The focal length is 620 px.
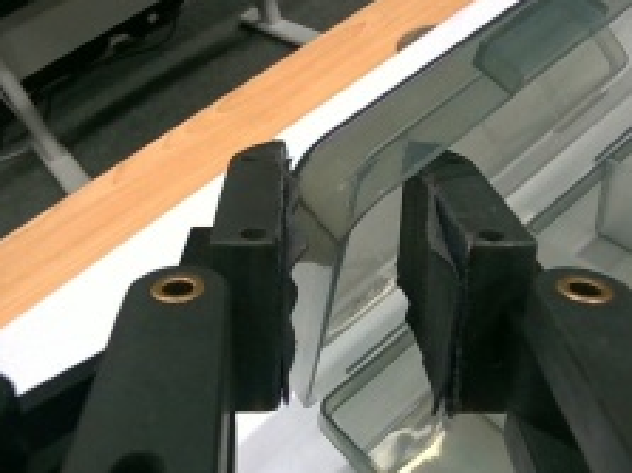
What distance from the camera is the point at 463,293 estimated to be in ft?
0.266

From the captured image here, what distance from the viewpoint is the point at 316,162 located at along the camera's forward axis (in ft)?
0.337

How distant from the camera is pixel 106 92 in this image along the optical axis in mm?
1849

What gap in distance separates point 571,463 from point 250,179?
5.9 cm

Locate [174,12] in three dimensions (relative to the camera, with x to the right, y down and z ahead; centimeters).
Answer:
(-48.0, -75.9, 205.4)

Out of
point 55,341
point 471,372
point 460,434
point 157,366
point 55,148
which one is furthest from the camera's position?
point 55,148

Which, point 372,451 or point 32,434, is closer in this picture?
point 32,434

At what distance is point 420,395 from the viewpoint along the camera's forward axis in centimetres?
23.1

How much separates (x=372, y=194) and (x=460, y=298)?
0.086 ft

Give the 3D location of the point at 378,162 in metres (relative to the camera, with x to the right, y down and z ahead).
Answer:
(0.010, -0.012, 0.101)

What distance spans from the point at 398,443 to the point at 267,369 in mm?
151

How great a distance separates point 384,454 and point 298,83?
11.43 inches

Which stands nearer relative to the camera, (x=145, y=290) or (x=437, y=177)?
(x=145, y=290)

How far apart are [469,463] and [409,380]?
0.037 metres

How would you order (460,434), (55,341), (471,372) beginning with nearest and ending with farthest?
(471,372) < (460,434) < (55,341)

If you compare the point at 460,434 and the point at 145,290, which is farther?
the point at 460,434

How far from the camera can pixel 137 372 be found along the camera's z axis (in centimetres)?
6.2

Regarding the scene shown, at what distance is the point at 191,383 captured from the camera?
6.1 cm

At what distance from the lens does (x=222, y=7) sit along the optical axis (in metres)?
2.098

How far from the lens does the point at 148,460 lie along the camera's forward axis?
0.053 m

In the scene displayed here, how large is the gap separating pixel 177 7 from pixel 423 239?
2176 millimetres

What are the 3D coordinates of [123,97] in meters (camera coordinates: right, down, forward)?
(-0.572, -0.413, 1.808)

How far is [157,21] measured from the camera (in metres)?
2.049
